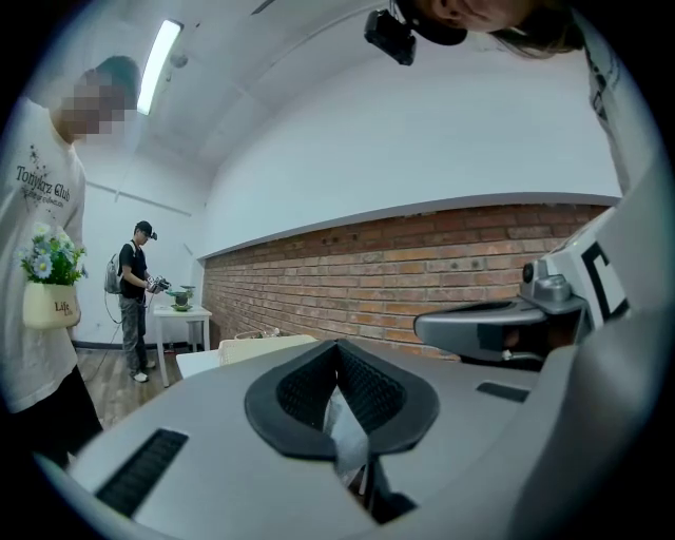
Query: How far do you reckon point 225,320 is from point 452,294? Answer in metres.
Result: Approximately 1.958 m.
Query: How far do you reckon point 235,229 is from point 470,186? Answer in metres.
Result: Approximately 1.614 m.
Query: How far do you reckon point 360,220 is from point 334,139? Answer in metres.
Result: Approximately 0.551 m.
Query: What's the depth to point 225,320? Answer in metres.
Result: Approximately 1.469 m.
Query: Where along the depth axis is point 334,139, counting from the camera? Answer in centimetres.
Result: Approximately 79.5 cm.
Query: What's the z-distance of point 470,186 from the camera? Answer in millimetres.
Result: Approximately 430 mm.
